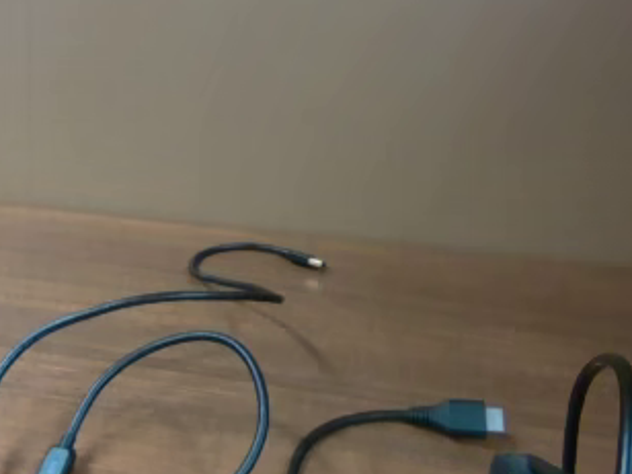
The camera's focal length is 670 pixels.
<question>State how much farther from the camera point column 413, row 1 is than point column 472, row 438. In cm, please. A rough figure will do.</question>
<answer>About 16 centimetres.</answer>
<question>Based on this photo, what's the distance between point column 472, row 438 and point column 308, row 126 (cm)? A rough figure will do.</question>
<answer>About 31 centimetres.</answer>
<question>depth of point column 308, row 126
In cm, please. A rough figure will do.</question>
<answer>About 61 centimetres.</answer>
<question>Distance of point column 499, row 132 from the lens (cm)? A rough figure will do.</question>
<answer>About 62 centimetres.</answer>
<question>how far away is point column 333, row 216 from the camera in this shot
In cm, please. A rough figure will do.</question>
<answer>About 64 centimetres.</answer>
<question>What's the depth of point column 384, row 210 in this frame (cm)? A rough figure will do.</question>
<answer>About 64 centimetres.</answer>
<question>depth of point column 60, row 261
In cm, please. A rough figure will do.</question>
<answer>About 52 centimetres.</answer>
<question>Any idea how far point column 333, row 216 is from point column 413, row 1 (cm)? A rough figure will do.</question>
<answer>About 20 centimetres.</answer>
